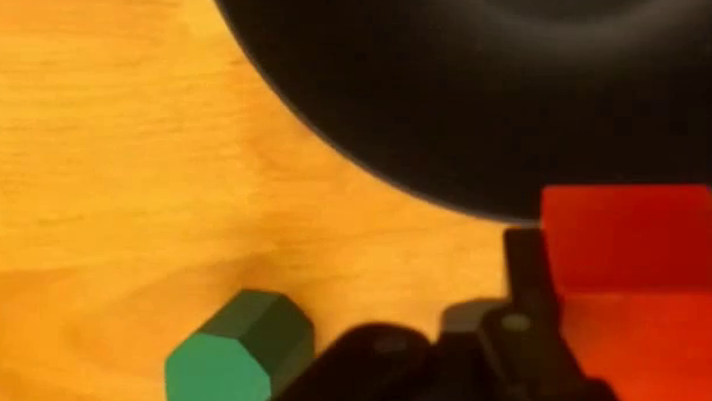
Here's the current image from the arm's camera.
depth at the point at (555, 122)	23.3cm
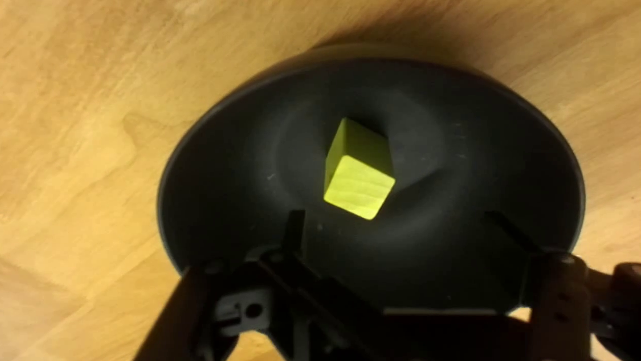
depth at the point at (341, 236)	23.9cm
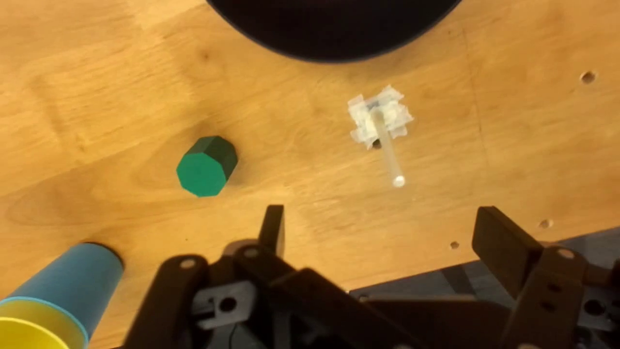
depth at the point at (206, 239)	34.5cm
